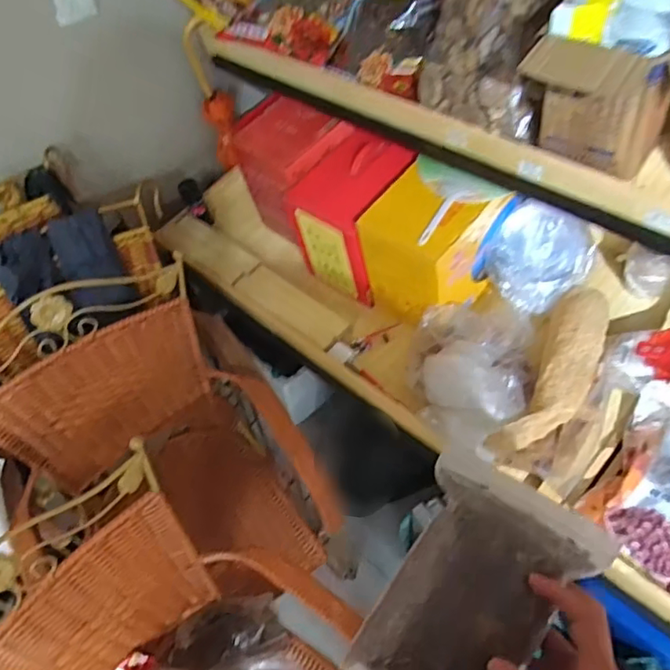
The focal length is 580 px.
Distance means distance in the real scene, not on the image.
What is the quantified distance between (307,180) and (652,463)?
846 millimetres

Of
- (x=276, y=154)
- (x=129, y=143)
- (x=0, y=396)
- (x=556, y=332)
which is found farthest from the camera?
(x=129, y=143)

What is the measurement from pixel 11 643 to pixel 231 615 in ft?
1.309

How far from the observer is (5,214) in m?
1.258

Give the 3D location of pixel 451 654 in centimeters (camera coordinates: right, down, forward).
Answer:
(9.1, 25.1, 45.8)

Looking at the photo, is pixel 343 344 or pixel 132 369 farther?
pixel 343 344

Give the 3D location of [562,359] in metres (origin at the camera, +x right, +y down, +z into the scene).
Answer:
(0.405, 0.044, 1.041)

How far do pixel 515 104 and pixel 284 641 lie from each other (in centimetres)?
101.6

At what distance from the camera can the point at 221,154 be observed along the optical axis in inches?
62.91

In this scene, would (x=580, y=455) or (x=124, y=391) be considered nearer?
(x=580, y=455)

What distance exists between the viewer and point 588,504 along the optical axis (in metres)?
0.946

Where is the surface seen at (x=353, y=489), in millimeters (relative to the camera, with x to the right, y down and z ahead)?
(57, 481, 1810)

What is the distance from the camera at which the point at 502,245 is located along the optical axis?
3.922ft

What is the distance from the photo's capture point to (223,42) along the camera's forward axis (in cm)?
130.5

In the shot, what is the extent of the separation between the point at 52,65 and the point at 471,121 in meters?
1.036

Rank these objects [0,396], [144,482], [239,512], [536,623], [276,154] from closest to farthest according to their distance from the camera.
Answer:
[536,623] < [144,482] < [0,396] < [239,512] < [276,154]

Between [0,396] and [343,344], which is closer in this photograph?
[0,396]

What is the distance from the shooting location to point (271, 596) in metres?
1.152

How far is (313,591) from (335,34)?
105.8 centimetres

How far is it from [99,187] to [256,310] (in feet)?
1.845

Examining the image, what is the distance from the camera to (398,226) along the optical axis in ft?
3.584

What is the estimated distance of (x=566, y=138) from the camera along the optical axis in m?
0.892

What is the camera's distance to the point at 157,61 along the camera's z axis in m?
1.482
